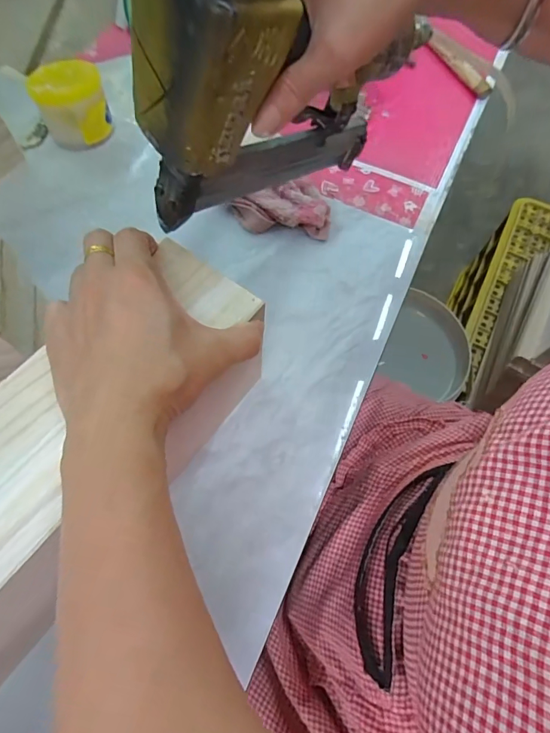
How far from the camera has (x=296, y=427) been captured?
385 millimetres

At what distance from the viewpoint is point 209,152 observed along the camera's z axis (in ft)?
0.760

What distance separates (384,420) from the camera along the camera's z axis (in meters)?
0.465

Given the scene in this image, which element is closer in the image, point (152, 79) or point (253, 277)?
point (152, 79)

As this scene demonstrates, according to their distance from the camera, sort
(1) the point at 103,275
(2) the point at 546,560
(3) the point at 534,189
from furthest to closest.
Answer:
(3) the point at 534,189, (1) the point at 103,275, (2) the point at 546,560

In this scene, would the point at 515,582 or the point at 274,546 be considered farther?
the point at 274,546

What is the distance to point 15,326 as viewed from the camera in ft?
1.028

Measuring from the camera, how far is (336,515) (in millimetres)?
416

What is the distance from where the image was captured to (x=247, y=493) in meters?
0.357

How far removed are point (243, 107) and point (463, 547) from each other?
233 mm

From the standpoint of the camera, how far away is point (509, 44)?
0.253 meters

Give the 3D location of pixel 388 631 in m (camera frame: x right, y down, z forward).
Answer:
(0.080, 0.188, 0.302)

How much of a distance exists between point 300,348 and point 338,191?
23.0cm

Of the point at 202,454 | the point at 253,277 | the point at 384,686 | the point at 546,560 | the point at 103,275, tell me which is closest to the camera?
the point at 546,560

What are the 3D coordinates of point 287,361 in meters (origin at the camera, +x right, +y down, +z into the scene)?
(0.012, -0.005, 0.412)

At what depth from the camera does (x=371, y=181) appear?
536 mm

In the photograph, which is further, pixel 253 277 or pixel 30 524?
pixel 253 277

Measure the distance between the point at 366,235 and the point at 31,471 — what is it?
1.310 feet

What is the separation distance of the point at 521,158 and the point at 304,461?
1600 mm

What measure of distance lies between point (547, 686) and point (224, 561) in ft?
0.791

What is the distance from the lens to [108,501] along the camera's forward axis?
0.581 ft

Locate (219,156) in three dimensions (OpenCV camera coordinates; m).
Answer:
(-0.031, -0.117, 0.238)

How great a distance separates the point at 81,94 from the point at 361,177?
1.099ft
